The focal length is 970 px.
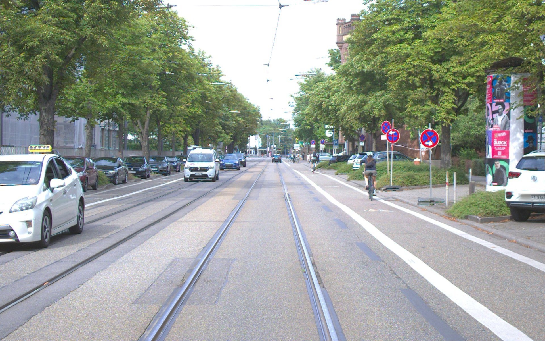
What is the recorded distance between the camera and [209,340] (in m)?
7.85

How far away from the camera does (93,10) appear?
116ft

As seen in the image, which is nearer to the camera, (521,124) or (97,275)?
(97,275)

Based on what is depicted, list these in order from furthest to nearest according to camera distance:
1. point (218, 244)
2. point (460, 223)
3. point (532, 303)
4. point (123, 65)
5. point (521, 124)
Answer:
1. point (123, 65)
2. point (521, 124)
3. point (460, 223)
4. point (218, 244)
5. point (532, 303)

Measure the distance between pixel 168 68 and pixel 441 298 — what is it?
49.6 metres

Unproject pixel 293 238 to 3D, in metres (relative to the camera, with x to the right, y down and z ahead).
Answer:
(0.41, 1.27, 17.44)

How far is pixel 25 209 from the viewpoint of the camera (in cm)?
1527

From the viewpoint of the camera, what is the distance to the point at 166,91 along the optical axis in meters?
68.5

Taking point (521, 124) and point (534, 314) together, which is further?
point (521, 124)

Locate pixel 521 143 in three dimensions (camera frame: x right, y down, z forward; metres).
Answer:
(7.46, -0.69, 29.01)

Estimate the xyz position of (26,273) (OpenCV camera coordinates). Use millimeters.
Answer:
(-3054, 1322, 12175)

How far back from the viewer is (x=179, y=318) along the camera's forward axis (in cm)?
907

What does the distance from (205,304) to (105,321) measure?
1.27m

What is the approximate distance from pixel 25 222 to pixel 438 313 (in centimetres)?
800

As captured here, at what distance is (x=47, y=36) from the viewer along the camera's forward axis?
33579mm

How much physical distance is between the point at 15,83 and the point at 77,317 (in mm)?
25827

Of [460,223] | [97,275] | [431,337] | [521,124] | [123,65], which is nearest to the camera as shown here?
[431,337]

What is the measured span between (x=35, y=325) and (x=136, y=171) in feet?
173

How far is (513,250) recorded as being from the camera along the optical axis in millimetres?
16005

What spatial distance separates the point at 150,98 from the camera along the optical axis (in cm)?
6479

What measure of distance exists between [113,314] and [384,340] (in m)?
2.68

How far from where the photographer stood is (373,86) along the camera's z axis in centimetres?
7474

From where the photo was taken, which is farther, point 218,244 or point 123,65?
point 123,65
